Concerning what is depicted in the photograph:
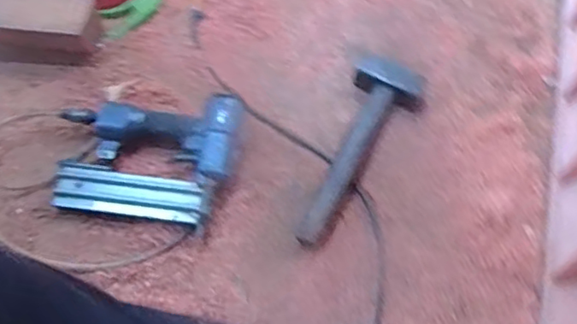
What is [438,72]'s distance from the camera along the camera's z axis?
0.99 metres

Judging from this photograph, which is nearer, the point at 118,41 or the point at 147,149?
the point at 147,149

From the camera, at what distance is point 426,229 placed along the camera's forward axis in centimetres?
83.6

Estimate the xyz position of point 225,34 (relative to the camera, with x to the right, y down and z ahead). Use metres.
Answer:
(-0.107, -0.217, 1.024)

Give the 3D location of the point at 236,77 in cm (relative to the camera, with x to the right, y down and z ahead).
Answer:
(-8.4, -13.8, 98.0)

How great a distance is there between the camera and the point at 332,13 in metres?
1.05

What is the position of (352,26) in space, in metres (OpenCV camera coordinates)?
(0.113, -0.237, 1.040)

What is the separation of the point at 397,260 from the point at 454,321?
0.361 ft

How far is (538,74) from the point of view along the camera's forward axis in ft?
3.21

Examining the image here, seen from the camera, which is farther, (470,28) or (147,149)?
(470,28)

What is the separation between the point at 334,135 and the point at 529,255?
33.8 cm

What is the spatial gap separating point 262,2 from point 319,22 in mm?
110

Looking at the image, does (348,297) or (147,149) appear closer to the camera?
(348,297)

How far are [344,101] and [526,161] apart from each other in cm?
29.9

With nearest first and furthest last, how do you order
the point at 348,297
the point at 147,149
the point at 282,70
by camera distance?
the point at 348,297
the point at 147,149
the point at 282,70

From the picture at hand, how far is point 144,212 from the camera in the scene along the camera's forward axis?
2.742 ft

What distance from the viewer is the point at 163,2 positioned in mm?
1048

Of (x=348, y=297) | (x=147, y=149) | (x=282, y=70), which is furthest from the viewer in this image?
(x=282, y=70)

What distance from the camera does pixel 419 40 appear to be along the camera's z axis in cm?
102.9

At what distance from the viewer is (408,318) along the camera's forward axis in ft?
2.56

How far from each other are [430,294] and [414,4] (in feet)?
1.80

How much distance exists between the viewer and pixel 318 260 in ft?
2.71

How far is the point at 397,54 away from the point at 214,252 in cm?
46.3
